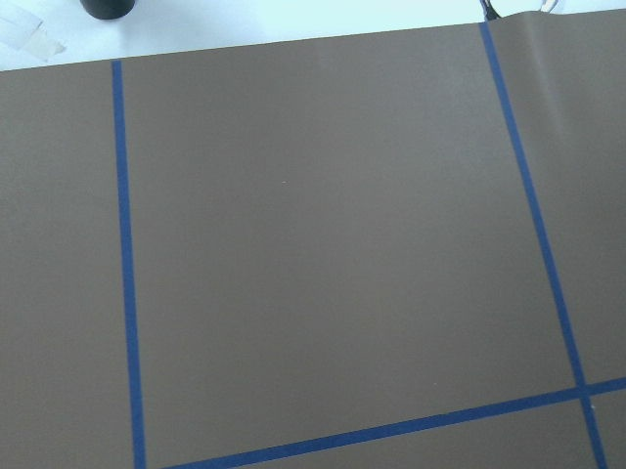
distance the spot at <156, 407> and the spot at <623, 89>
(Unit: cm)
Answer:
approximately 59.1 centimetres
What's the distance to the spot at <156, 407> from the camera position, in cm?
Answer:
approximately 39.9 centimetres
Estimate the camera's range to the spot at <532, 254>. (Unit: cm)
Answer:
approximately 45.5 centimetres
